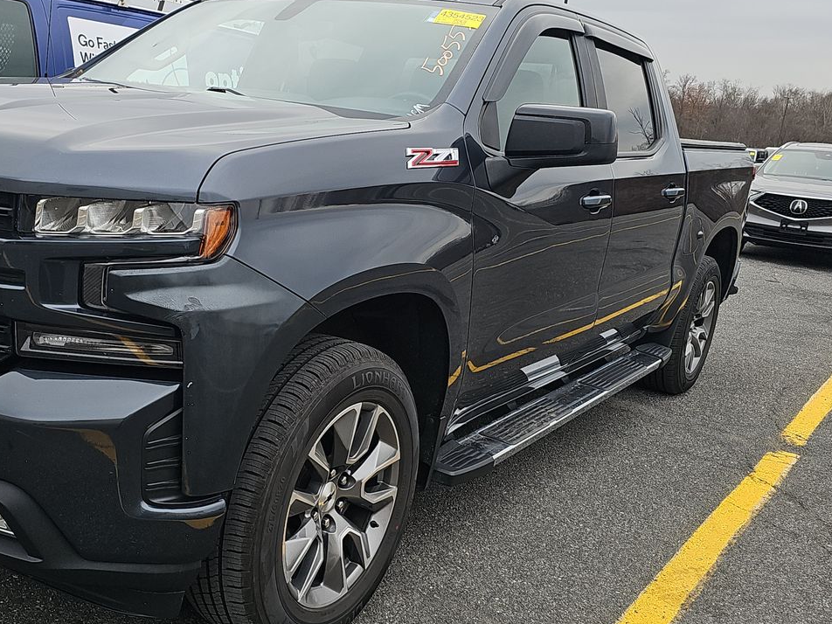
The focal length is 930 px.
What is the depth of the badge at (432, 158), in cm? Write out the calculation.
Edge pixels: (406, 158), (459, 158)
Actual size: about 13.3 cm
Size in the image = 459 - 406 = 53 px
Depth = focal length * actual size / size in the image = 930 * 13.3 / 53 = 233.4 cm
